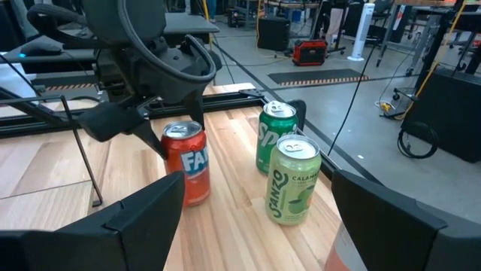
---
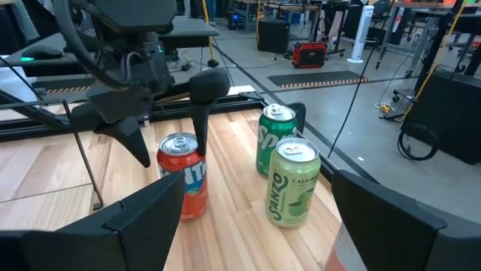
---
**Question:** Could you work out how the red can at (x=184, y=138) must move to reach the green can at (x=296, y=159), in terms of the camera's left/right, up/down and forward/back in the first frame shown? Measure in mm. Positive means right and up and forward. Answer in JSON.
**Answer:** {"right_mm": 141, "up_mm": -24, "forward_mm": -23}

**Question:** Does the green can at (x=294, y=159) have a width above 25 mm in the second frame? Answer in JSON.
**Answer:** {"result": true}

